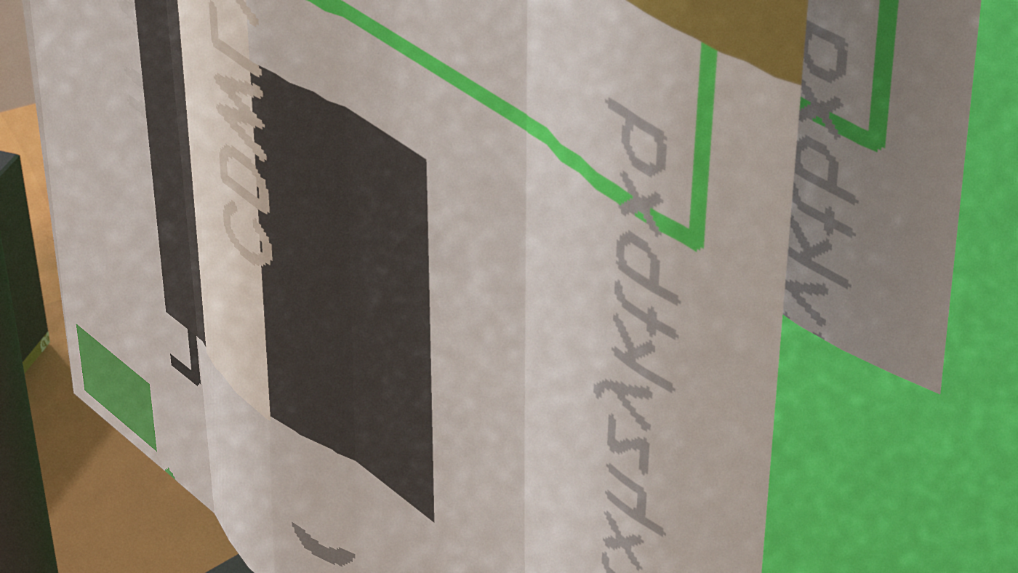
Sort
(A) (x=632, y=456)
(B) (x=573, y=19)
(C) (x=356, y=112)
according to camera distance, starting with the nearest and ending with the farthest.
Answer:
(B) (x=573, y=19) < (A) (x=632, y=456) < (C) (x=356, y=112)

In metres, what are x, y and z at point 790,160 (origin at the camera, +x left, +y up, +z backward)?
(-0.033, 0.015, -0.290)

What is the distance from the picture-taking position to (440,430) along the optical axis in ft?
1.251

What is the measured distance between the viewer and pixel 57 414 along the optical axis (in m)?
0.770

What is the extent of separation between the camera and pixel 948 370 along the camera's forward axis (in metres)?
0.550

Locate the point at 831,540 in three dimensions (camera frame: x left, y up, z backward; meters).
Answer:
(-0.081, -0.064, -0.616)

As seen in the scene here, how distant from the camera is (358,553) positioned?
0.420 m

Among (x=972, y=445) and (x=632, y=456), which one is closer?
(x=632, y=456)

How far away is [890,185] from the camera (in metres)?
0.327

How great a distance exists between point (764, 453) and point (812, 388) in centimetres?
28.3

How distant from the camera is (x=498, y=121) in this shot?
13.19 inches

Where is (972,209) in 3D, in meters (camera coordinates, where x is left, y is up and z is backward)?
(-0.098, 0.016, -0.522)

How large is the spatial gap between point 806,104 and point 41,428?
0.477 meters

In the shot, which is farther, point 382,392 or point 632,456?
point 382,392

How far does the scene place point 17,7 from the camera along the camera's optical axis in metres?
2.168

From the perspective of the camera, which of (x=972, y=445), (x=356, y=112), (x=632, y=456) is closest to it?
(x=632, y=456)

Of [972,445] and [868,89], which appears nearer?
[868,89]

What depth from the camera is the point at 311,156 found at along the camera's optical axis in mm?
375

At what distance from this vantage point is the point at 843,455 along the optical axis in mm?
597

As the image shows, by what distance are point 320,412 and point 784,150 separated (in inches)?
5.41

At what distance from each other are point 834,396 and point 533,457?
0.240 m

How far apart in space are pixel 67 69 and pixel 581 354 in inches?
5.36

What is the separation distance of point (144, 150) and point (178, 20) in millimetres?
35
